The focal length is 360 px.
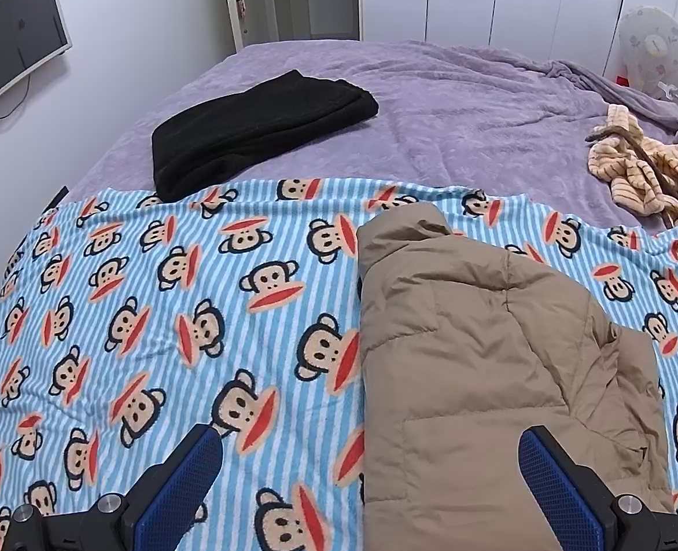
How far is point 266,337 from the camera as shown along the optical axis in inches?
15.52

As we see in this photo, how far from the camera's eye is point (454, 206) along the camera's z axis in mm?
521

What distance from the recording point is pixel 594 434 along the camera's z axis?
20.2 cm

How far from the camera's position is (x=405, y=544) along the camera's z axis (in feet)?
0.602

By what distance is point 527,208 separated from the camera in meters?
0.531

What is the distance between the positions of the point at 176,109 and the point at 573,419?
42.88 inches

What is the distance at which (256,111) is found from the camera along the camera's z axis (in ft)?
2.268

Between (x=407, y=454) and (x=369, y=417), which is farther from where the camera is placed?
(x=369, y=417)

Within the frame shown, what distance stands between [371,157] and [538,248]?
0.334 metres

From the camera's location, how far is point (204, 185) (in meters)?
0.601

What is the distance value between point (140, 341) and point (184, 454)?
1.248ft

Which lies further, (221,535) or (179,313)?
(179,313)

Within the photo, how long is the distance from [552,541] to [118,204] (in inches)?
31.14

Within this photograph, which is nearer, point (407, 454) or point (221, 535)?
point (407, 454)

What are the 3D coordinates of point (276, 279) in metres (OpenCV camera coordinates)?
(-0.079, 0.004, 0.446)

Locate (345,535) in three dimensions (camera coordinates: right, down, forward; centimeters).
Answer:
(0.1, 23.3, 26.2)

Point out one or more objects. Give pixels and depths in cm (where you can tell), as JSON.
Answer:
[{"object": "fan", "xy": [655, 51]}, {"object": "blanket", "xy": [135, 300], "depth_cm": 44.3}, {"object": "bed", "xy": [453, 103], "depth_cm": 78.0}, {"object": "folded jacket", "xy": [482, 381], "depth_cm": 23.8}]

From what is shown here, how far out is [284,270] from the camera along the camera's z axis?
1.498 ft
